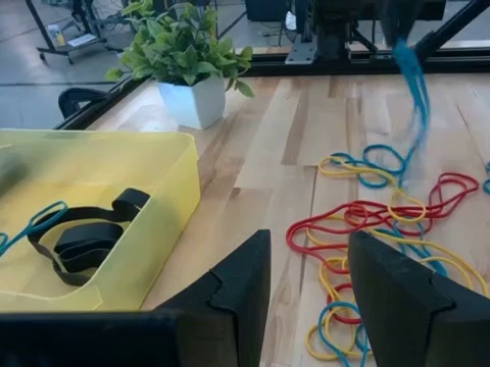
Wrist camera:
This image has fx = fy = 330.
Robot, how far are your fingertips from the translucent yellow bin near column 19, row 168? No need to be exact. 42 cm
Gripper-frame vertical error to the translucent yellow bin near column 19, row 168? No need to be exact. down 6 cm
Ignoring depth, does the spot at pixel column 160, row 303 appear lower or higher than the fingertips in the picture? lower
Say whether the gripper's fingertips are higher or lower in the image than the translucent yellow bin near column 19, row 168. lower
